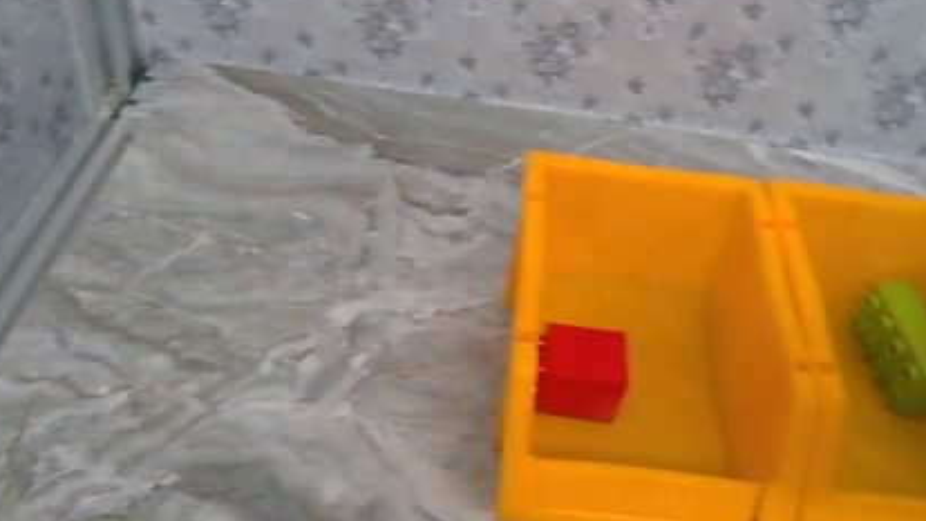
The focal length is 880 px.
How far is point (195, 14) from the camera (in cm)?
61.8
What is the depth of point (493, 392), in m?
0.436
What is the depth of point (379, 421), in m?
0.421
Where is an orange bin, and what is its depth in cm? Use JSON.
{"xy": [660, 258], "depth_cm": 46.7}
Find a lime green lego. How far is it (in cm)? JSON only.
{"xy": [911, 354], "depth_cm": 42.5}
